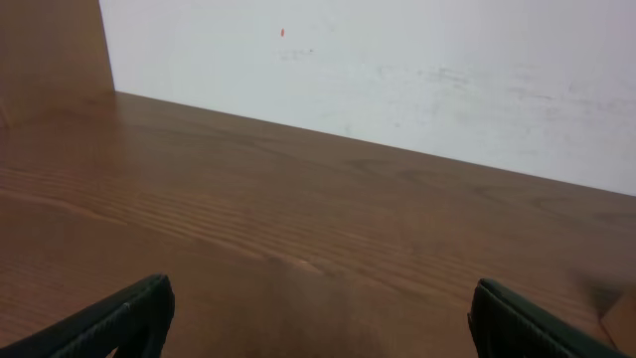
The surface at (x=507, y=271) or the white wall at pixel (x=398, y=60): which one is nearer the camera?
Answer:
the surface at (x=507, y=271)
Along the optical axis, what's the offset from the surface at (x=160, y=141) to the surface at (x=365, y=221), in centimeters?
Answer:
-10.6cm
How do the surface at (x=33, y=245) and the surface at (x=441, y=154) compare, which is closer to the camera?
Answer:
the surface at (x=33, y=245)
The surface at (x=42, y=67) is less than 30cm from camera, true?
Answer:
no
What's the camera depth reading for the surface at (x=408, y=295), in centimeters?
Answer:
31.0cm
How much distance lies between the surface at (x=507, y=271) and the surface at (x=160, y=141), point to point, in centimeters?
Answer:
51.1cm
